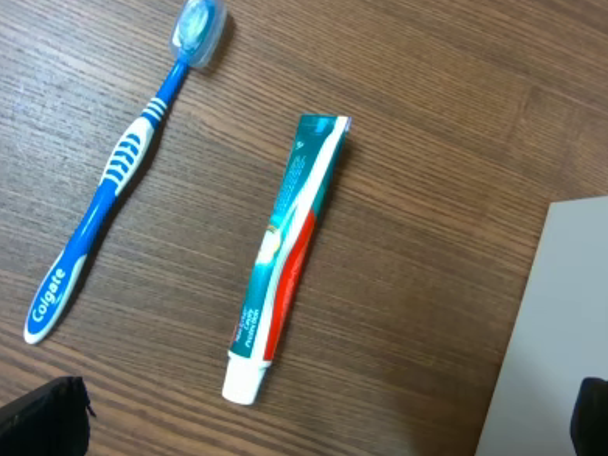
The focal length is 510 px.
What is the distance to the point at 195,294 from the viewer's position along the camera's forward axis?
25.2cm

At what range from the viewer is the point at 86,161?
24.9 cm

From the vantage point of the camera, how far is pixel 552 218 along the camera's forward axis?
0.880ft

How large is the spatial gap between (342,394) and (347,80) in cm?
16.3

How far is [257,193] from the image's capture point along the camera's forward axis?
257mm

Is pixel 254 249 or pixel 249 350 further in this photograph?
pixel 254 249

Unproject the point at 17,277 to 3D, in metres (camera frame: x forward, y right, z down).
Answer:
(0.244, -0.134, 0.023)

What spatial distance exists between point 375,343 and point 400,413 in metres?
0.039

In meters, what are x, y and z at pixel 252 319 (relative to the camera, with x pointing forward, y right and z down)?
(0.235, -0.023, 0.042)

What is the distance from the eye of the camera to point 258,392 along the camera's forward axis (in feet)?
0.836

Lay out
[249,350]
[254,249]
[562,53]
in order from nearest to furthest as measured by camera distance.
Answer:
[249,350] < [254,249] < [562,53]

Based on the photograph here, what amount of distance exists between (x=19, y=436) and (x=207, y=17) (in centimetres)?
20.4

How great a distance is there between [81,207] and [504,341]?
229 mm

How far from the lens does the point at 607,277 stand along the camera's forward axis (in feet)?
0.688

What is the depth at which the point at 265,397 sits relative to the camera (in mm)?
255

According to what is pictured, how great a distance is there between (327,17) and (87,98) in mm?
127

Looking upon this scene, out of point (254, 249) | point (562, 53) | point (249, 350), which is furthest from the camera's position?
point (562, 53)

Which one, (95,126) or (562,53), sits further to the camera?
(562,53)

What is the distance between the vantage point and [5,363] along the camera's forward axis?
24.2cm

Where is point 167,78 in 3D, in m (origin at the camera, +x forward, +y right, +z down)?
(0.249, -0.066, -0.073)

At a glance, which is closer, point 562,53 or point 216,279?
point 216,279

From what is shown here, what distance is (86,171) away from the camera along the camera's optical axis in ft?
0.816

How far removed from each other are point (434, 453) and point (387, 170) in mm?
152
